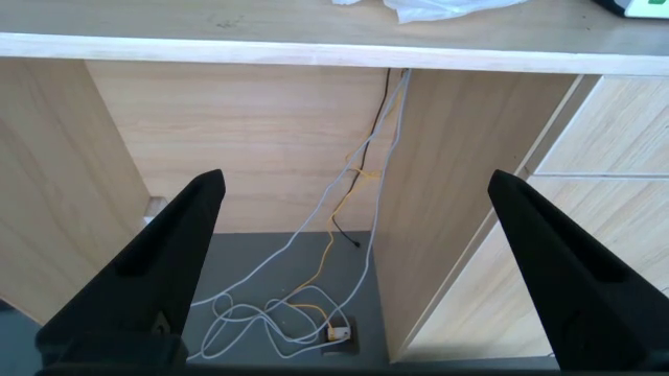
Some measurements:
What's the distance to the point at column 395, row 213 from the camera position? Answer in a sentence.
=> Seen from the camera, the point at column 395, row 213 lies at a depth of 0.994 m.
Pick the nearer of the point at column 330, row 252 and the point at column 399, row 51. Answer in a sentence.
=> Comparing the point at column 330, row 252 with the point at column 399, row 51, the nearer to the camera is the point at column 399, row 51.
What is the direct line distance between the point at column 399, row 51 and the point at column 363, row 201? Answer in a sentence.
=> Taking depth into account, the point at column 399, row 51 and the point at column 363, row 201 are 0.942 m apart.
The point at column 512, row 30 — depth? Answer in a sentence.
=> The scene depth at the point at column 512, row 30 is 0.312 m.
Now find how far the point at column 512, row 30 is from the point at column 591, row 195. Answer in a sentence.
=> Measured point to point, the point at column 591, row 195 and the point at column 512, row 30 are 0.247 m apart.
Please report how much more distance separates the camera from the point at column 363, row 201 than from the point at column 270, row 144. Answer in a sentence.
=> The additional distance from the camera to the point at column 363, row 201, beyond the point at column 270, row 144, is 0.199 m.
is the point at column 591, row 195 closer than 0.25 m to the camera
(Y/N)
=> N
